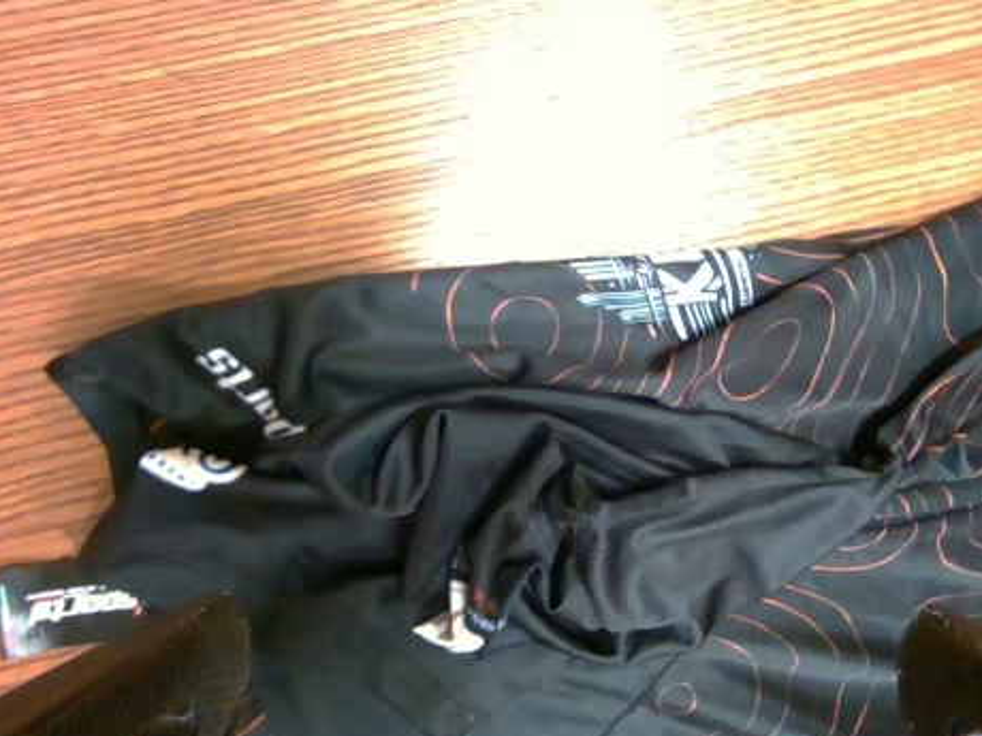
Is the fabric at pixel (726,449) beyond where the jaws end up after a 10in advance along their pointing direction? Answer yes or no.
No
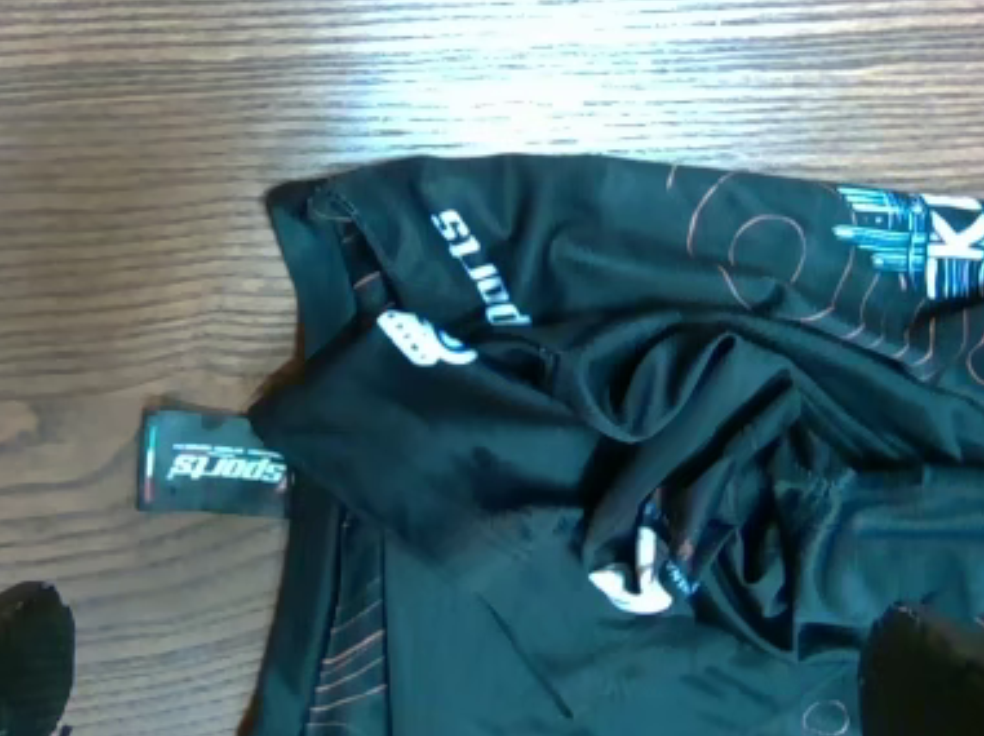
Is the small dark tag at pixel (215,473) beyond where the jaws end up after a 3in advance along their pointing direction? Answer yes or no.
Yes
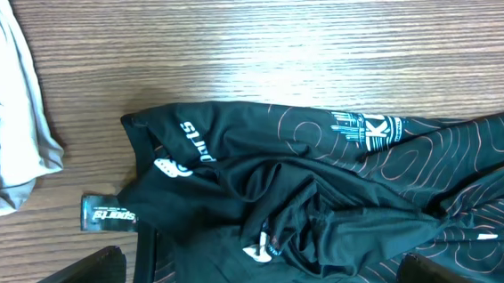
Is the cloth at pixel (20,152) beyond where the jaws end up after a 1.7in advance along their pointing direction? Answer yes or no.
Yes
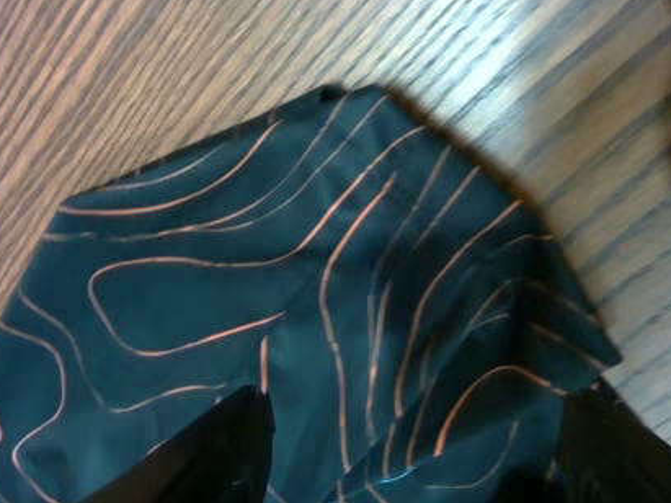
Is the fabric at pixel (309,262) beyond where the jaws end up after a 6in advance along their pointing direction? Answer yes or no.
No
